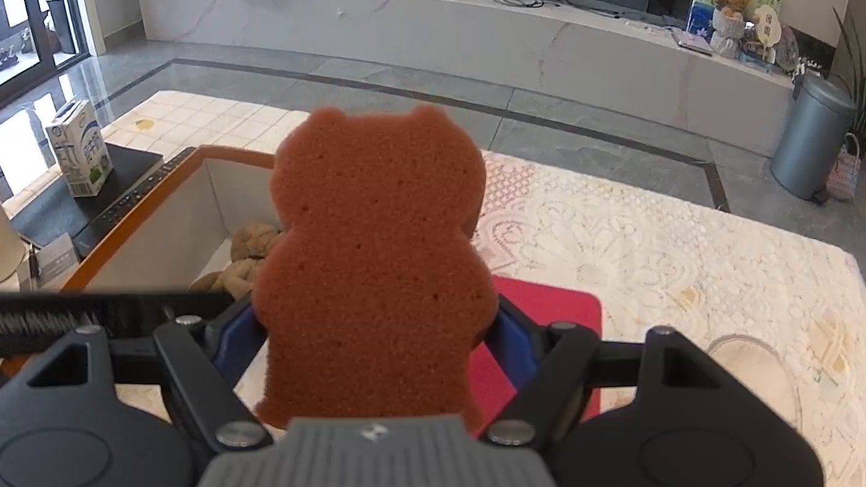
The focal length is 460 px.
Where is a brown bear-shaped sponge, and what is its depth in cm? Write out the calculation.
Pixel: (375, 300)
Opposite edges: (265, 265), (486, 267)
Size in the image = √((486 - 265)² + (267 - 265)²) = 221 px
True size ≈ 5.8 cm
Depth = focal length · true size / size in the image = 460 · 5.8 / 221 = 12.1 cm
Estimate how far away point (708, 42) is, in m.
1.34
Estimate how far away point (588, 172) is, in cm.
122.8
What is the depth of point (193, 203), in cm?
38.8
